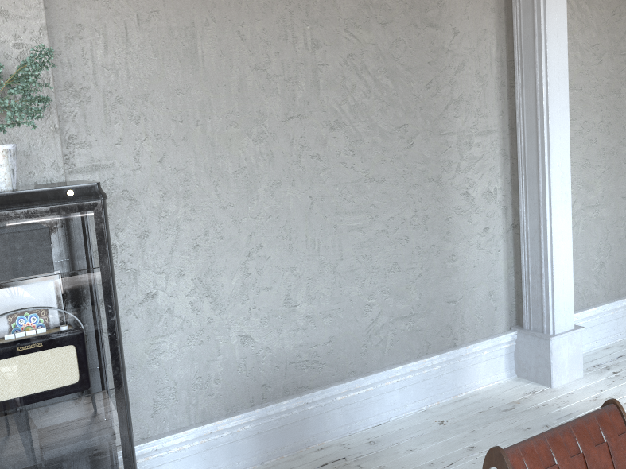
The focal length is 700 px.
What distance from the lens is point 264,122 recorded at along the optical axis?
329 centimetres

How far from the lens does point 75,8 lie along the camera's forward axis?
281 cm

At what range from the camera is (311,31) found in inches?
133

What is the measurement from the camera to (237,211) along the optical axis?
3.26m

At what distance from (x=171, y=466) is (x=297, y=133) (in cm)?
164

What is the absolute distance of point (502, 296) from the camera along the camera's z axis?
13.8ft

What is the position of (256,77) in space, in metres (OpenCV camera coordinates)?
(-0.26, -0.73, 3.25)

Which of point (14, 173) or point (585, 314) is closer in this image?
point (14, 173)

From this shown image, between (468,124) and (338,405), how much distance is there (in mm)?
1702

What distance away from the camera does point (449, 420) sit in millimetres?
3742

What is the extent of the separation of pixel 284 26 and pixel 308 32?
0.13m

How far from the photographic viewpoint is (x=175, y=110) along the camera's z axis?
3066mm

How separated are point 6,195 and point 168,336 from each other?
45.4 inches

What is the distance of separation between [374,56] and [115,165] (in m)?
1.44

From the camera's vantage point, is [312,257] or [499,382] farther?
[499,382]

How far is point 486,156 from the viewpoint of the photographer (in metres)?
4.04

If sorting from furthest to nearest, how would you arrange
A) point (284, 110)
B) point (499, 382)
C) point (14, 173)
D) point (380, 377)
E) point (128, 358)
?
point (499, 382), point (380, 377), point (284, 110), point (128, 358), point (14, 173)

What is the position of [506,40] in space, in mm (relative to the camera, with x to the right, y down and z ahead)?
(1117, -1124, 4045)

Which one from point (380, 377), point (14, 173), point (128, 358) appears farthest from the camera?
point (380, 377)

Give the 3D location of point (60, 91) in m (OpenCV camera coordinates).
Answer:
(-1.01, -0.57, 2.81)

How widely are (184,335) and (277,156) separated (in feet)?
3.06

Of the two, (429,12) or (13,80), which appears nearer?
(13,80)

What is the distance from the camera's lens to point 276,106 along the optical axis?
3.32 meters
